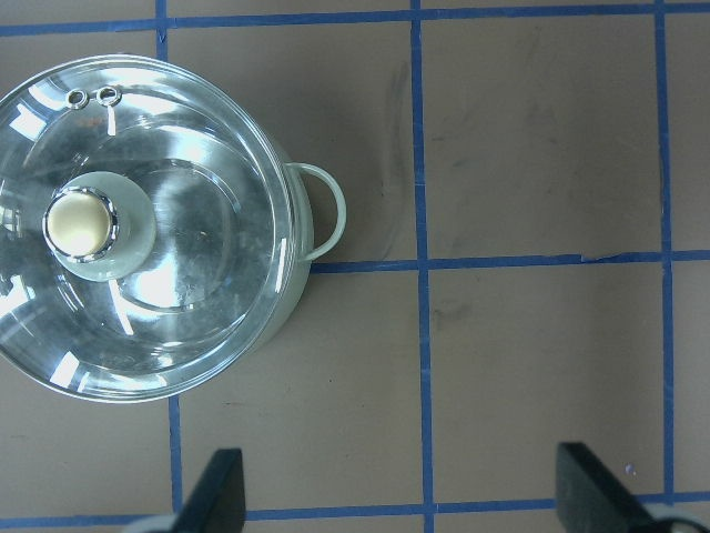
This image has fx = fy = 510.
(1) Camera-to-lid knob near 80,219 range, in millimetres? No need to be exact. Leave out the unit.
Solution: 297
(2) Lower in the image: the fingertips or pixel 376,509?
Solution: pixel 376,509
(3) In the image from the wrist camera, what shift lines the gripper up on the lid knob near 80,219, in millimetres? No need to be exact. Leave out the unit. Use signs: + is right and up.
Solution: -174, +73
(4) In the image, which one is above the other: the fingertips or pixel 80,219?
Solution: pixel 80,219
